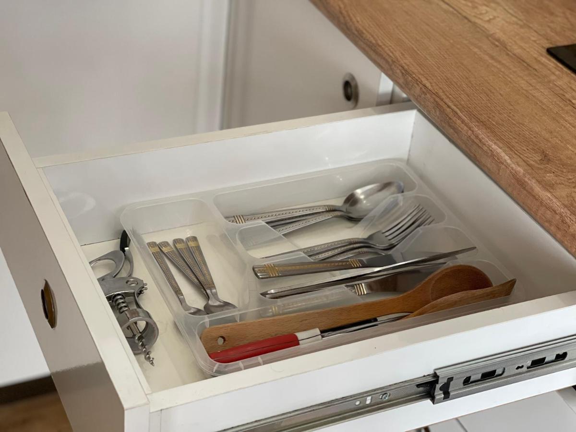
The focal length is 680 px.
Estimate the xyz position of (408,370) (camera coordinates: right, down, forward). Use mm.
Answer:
(91, 116, 513)

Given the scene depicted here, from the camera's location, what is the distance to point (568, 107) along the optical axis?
68 centimetres

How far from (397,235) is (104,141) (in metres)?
0.83

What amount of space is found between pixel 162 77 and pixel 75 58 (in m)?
0.18

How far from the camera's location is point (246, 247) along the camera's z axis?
0.73 m

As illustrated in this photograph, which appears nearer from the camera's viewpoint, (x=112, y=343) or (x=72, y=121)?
(x=112, y=343)

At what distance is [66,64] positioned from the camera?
50.1 inches

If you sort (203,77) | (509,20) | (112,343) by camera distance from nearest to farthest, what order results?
(112,343)
(509,20)
(203,77)

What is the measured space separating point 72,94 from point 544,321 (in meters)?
1.03

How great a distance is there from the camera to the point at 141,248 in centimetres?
69

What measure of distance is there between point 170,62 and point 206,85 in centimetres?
10

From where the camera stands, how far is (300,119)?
0.80 meters

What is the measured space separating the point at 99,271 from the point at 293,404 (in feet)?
0.99

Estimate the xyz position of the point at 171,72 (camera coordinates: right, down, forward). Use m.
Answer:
(-0.24, -0.29, 1.40)

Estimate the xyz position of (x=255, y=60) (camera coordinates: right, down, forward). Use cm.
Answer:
(-6, -30, 132)

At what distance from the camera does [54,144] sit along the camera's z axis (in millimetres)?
1336

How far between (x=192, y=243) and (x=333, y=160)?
0.69 ft

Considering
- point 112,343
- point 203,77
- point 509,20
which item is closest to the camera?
point 112,343

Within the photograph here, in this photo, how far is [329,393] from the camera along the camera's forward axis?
0.49m

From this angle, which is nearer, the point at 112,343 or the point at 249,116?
the point at 112,343

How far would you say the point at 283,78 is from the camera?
1.20 m

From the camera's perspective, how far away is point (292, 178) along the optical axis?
80 cm

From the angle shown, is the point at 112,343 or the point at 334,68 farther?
the point at 334,68
